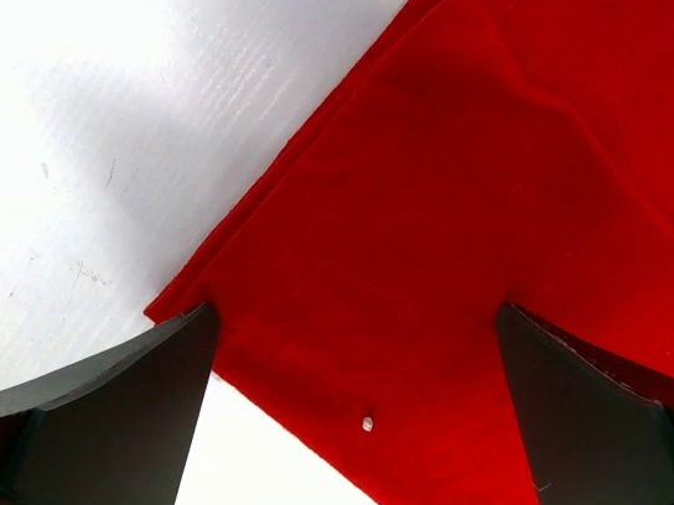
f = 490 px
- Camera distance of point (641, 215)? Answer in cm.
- 13.9 cm
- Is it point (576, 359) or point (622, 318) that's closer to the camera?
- point (576, 359)
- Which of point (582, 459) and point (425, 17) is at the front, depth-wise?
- point (582, 459)
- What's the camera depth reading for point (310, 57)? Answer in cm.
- 13.6 cm
